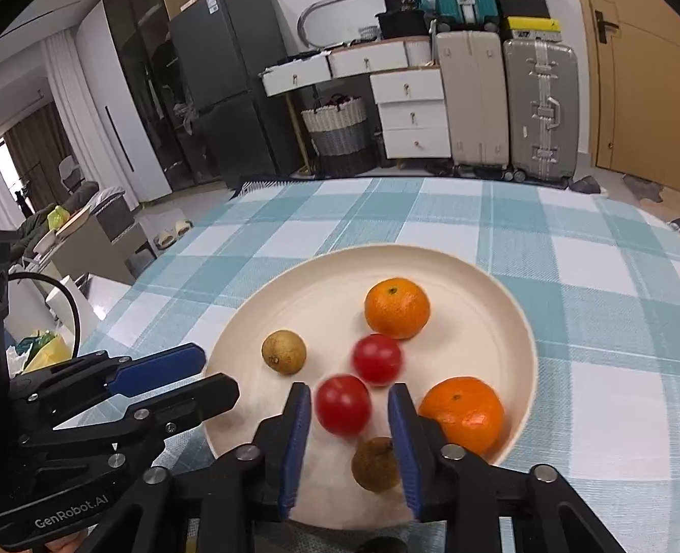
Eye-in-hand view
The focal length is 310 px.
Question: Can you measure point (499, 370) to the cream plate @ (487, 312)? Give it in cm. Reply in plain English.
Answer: The distance of point (499, 370) from the cream plate @ (487, 312) is about 4.4 centimetres.

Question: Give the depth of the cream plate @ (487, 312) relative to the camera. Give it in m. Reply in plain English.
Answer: The range from the camera to the cream plate @ (487, 312) is 0.190 metres.

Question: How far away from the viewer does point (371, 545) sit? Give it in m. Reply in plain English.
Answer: Looking through the camera, point (371, 545) is about 0.093 metres away.

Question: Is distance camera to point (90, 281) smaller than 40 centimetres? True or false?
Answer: false

